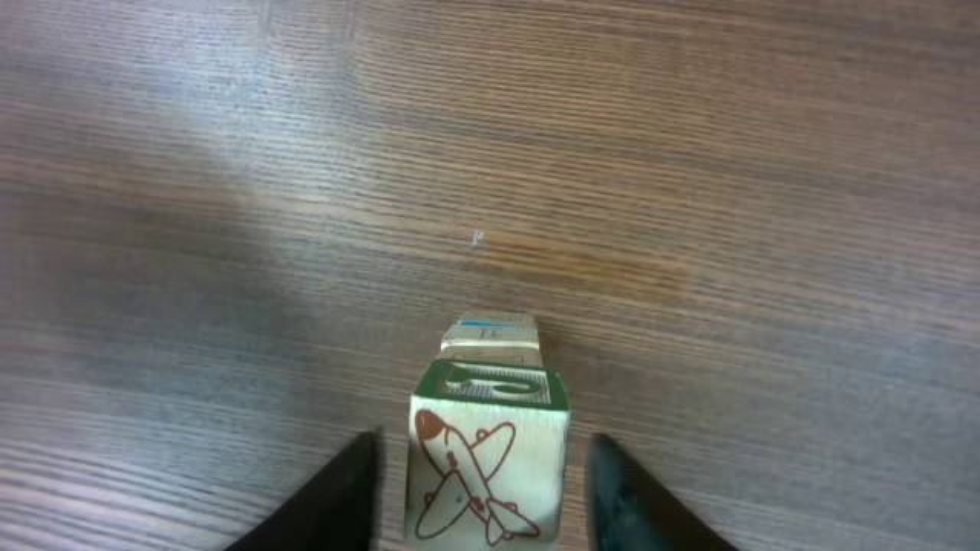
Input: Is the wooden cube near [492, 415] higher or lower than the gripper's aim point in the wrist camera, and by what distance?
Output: Up by 0.9 cm.
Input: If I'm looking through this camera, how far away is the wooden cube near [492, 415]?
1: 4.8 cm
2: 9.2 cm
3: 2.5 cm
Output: 2
